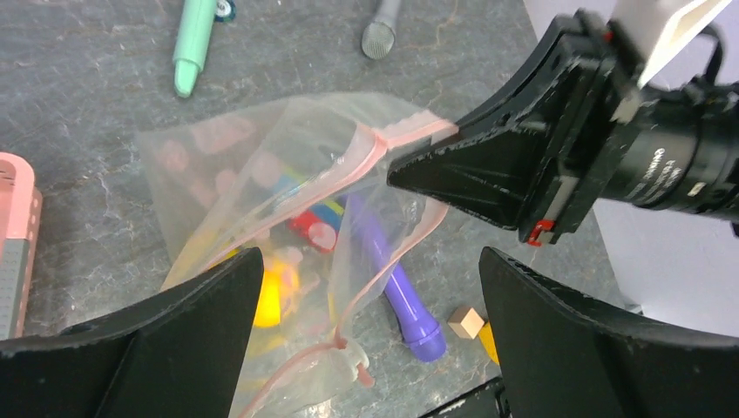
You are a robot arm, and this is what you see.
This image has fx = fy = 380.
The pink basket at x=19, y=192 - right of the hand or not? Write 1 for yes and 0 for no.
0
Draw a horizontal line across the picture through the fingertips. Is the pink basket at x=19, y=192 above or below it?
Above.
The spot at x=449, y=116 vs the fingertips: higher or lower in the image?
Higher.
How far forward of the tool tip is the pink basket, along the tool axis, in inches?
4.2 inches.
